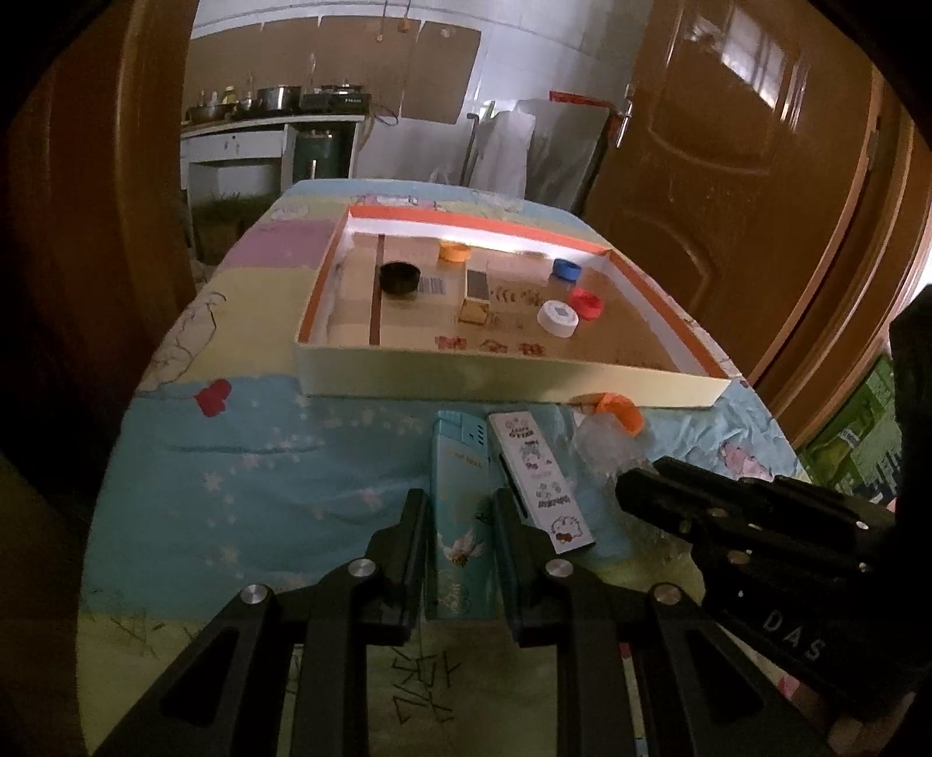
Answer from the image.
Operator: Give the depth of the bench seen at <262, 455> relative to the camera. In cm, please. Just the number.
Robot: 14.0
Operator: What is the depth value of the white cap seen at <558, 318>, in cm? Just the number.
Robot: 24.9
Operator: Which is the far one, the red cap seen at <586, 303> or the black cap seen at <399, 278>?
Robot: red cap
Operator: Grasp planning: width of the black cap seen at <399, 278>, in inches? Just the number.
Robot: 1.1
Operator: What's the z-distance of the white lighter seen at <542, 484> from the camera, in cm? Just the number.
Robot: 15.4
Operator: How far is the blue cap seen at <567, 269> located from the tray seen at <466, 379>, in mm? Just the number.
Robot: 217
